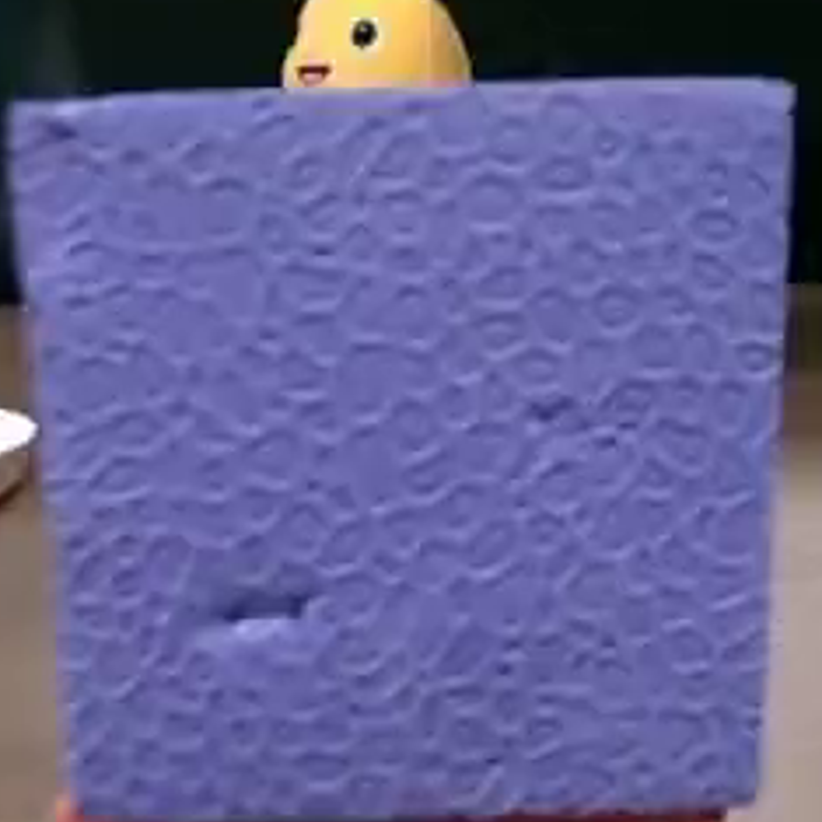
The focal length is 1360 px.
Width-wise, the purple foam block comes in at 5.9 centimeters.
